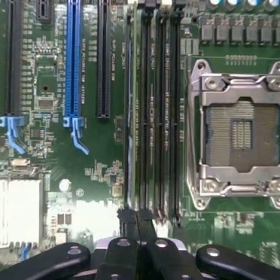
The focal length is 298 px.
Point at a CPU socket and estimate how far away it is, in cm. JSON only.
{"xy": [242, 133], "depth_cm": 20.2}
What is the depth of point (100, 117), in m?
0.199
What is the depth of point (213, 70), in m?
0.206
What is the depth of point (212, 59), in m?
0.206
